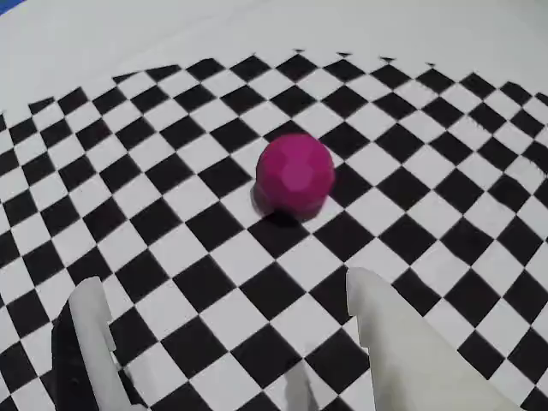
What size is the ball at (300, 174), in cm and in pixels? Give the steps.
True size: about 3.3 cm
Edge pixels: (257, 162), (333, 183)
Apparent size = sqrt((333 - 257)^2 + (183 - 162)^2) = 79 px
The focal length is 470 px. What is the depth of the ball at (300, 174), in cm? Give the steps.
Distance from the camera = focal length * true size / apparent size = 470 * 3.3 / 79 = 19.6 cm
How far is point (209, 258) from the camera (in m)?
0.195
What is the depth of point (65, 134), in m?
0.241
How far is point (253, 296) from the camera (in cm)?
18.5
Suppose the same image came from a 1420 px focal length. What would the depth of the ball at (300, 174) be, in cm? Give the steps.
Distance from the camera = focal length * true size / apparent size = 1420 * 3.3 / 79 = 59.3 cm
